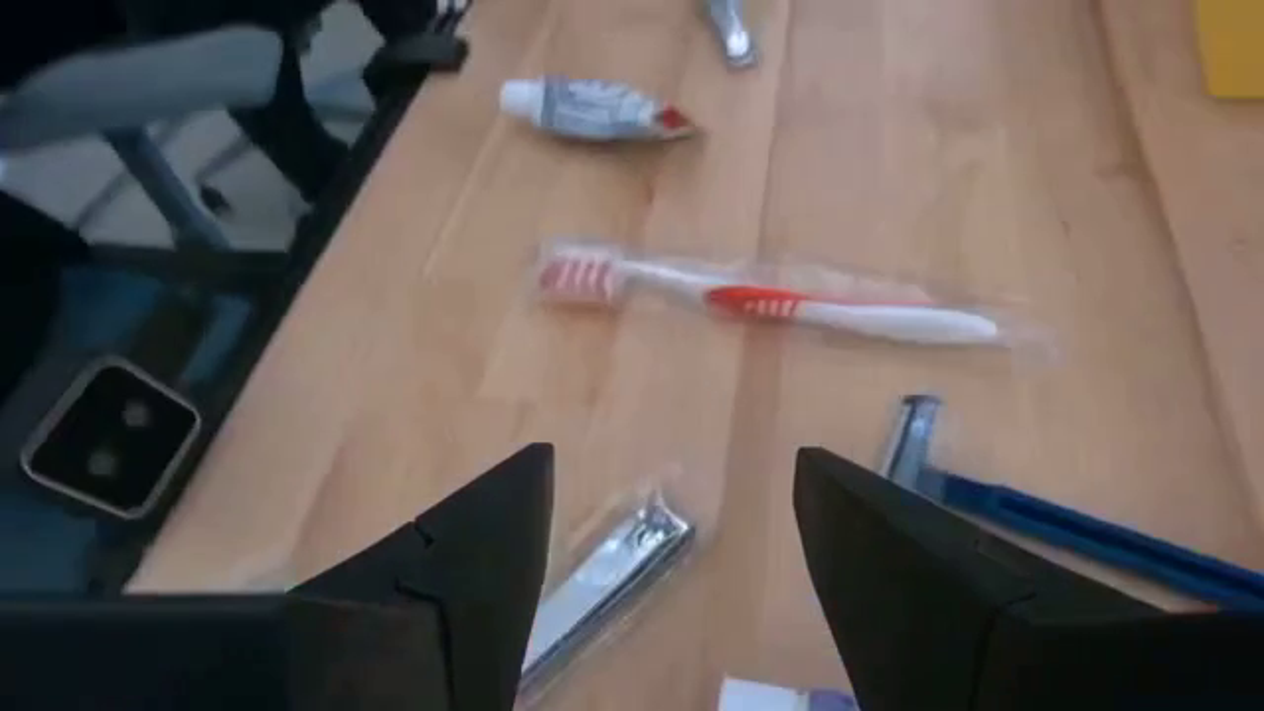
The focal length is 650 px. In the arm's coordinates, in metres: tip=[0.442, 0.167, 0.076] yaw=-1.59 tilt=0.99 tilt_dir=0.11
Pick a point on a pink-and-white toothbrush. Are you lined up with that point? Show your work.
Pink-and-white toothbrush: pixel (589, 273)
Going straight down, the gripper lands at: (725, 601)
Offset right in the picture ≈ -0.041 m
Offset up in the picture ≈ 0.122 m
Picture right, in the arm's axes = (cos(yaw), sin(yaw)) = (cos(-1.59), sin(-1.59)) = (-0.019, -1.000)
Picture up, in the arm's axes = (-sin(yaw), cos(yaw)) = (1.000, -0.019)
Move = offset right × picture right + offset up × picture up = -0.041 × (-0.019, -1.000) + 0.122 × (1.000, -0.019) = (0.123, 0.039) m
New position = tip + move = (0.442, 0.167) + (0.123, 0.039) = (0.565, 0.206) m
Distance to move = √(0.123² + 0.039²) = 0.129 m
Lined up (within 0.02 m)? 0.129 ≥ 0.02, so no
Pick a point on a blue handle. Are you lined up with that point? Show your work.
Blue handle: pixel (1209, 579)
Going straight down, the gripper lands at: (725, 601)
Offset right in the picture ≈ 0.119 m
Offset up in the picture ≈ -0.001 m
Picture right, in the arm's axes = (cos(yaw), sin(yaw)) = (cos(-1.59), sin(-1.59)) = (-0.019, -1.000)
Picture up, in the arm's axes = (-sin(yaw), cos(yaw)) = (1.000, -0.019)
Move = offset right × picture right + offset up × picture up = 0.119 × (-0.019, -1.000) + (-0.001) × (1.000, -0.019) = (-0.003, -0.119) m
New position = tip + move = (0.442, 0.167) + (-0.003, -0.119) = (0.439, 0.048) m
Distance to move = √((-0.003)² + (-0.119)²) = 0.119 m
Lined up (within 0.02 m)? 0.119 ≥ 0.02, so no
